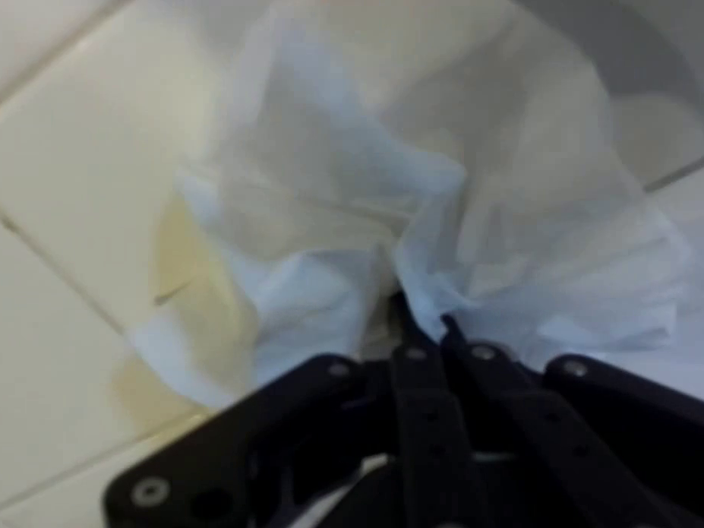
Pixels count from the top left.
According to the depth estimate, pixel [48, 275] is 6.4 inches from the camera.
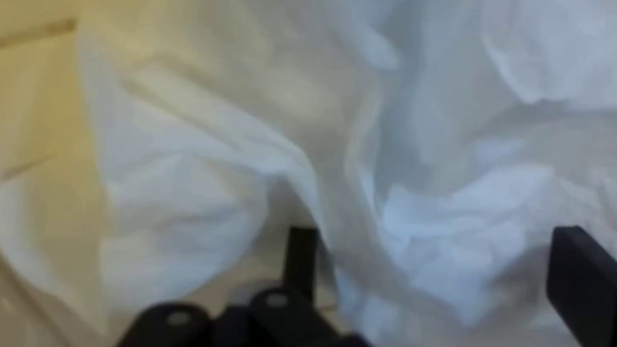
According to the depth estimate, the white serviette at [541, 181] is 6.0 inches from the camera.
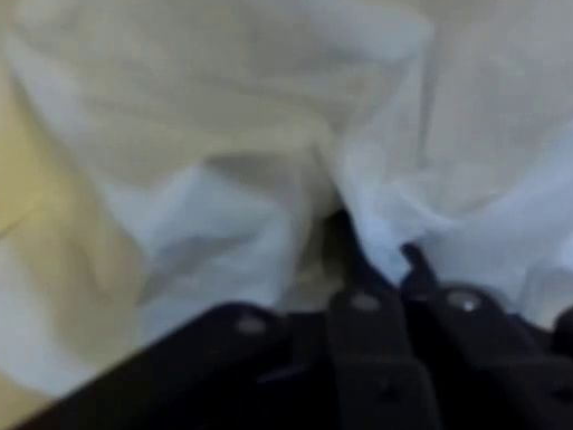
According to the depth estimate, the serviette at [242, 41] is 5.5 inches from the camera.
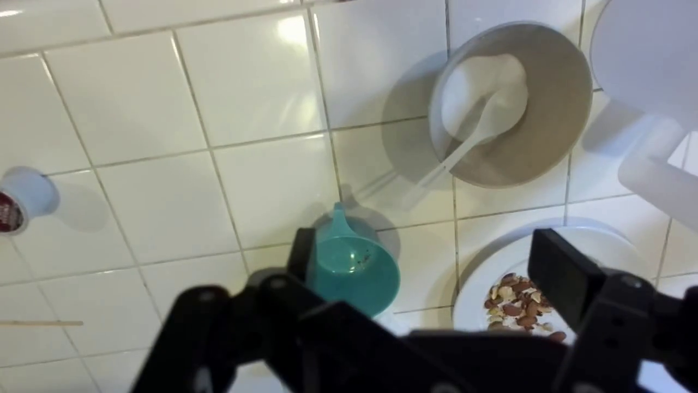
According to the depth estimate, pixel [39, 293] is 16.9 inches from the camera.
